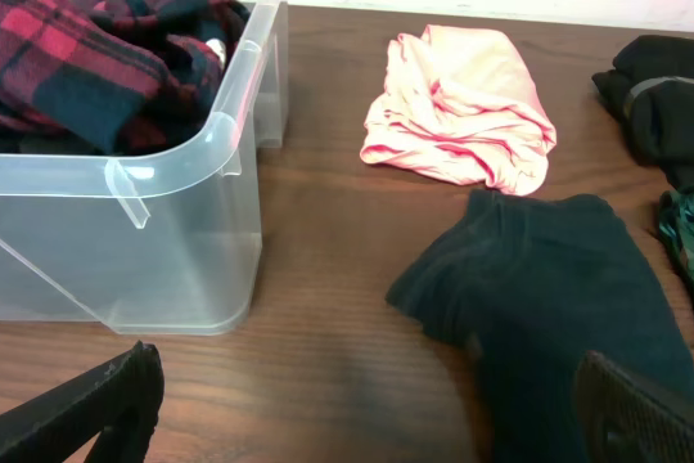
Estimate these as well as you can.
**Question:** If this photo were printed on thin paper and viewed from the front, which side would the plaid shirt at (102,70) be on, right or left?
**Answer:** left

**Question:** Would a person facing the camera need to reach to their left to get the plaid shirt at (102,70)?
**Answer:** no

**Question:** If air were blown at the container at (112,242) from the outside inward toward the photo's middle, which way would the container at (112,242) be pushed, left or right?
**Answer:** right

